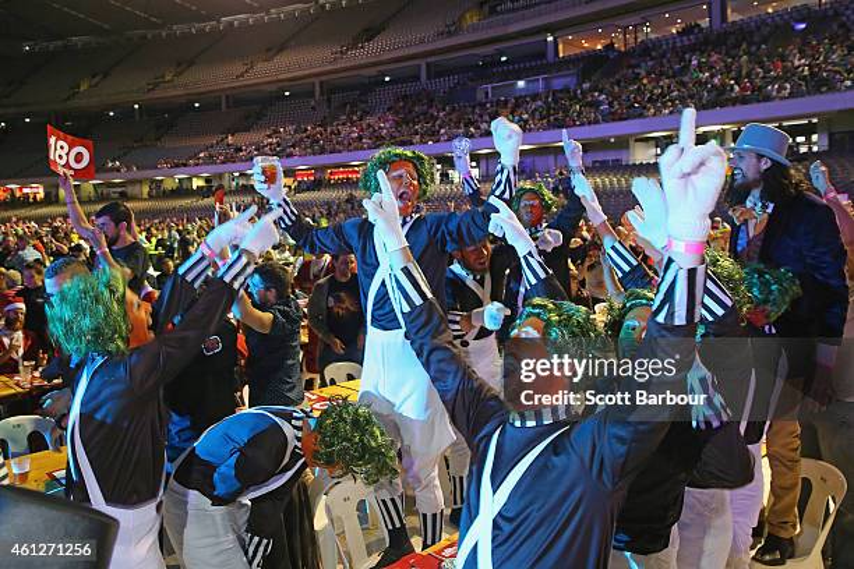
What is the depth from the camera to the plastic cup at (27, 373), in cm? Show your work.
Opposite edges: (27, 361), (24, 388)
Real size across the view ≈ 23.7 cm
Size in the image = √((27 − 24)² + (388 − 361)²) = 27 px
Focal length ≈ 690 px
Depth = focal length × real size ÷ size in the image = 690 × 23.7 ÷ 27 = 605.7 cm
